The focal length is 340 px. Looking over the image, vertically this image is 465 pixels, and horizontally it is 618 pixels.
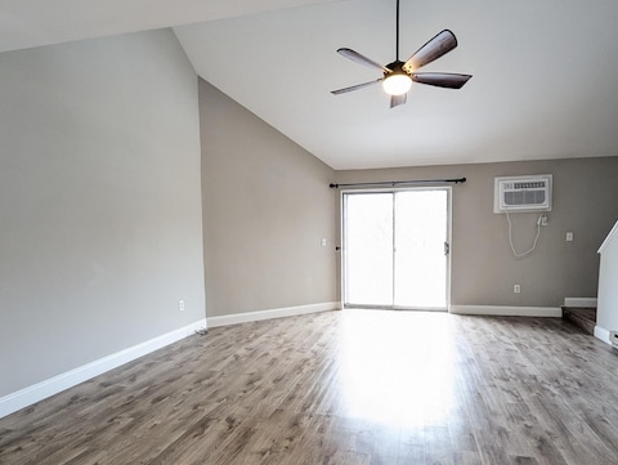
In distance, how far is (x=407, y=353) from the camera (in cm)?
345

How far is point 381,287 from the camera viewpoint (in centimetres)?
572

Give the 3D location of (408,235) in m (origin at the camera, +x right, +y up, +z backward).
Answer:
(1.71, -0.06, -5.56)

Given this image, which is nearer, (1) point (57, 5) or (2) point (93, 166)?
(1) point (57, 5)

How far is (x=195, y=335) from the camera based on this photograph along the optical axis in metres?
4.30

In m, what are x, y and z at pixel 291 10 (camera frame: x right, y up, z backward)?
(-0.13, 1.99, -3.20)

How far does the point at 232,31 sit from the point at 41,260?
8.87ft

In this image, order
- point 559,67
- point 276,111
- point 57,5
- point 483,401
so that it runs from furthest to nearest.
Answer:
point 276,111 > point 559,67 > point 483,401 > point 57,5

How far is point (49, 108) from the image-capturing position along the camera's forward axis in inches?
115

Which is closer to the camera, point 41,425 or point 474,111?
point 41,425

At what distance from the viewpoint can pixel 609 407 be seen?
2.14 m

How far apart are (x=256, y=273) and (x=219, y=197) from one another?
3.87 ft

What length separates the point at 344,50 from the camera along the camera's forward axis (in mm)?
2471

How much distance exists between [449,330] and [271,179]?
329 centimetres

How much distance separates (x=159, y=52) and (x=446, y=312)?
17.2ft

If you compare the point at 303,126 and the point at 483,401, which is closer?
the point at 483,401

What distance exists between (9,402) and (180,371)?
3.71 feet

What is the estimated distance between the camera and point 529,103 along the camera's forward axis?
383 cm

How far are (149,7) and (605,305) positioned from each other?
5.00 meters

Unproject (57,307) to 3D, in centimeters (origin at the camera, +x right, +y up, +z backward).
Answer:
(-198, -61, -289)

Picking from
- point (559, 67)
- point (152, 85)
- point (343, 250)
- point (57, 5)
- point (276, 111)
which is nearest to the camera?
point (57, 5)

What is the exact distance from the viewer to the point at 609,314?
3.45 metres

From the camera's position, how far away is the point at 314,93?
4123mm
